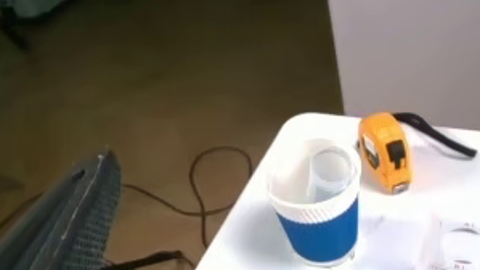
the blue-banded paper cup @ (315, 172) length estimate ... 103 mm
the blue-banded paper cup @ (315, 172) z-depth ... 409 mm
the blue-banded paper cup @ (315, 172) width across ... 65 mm
